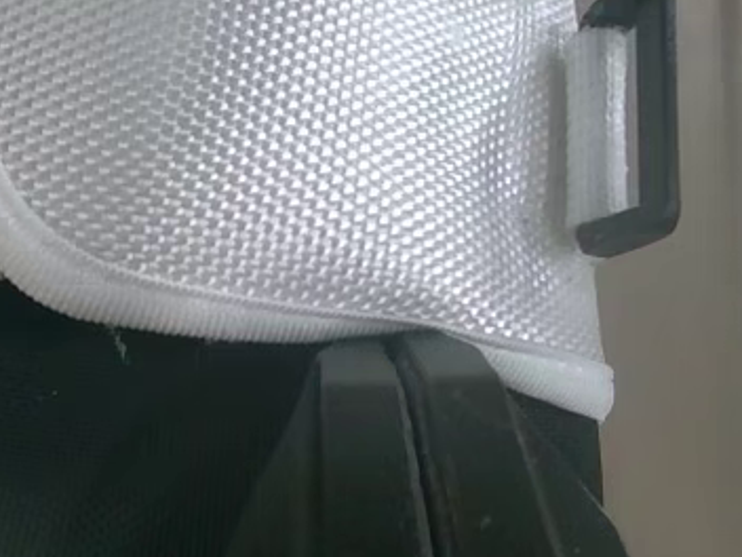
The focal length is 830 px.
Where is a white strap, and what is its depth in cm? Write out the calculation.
Position in the image: (599, 49)
Edges: (599, 28), (599, 216)
Span in the image = 216 − 28 = 188 px
Real span ≈ 2.5 cm
Distance = focal length × real span / span in the image = 830 × 2.5 / 188 = 11.0 cm
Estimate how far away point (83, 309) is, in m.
0.09
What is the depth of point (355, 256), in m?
0.09
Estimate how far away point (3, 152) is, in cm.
8.6
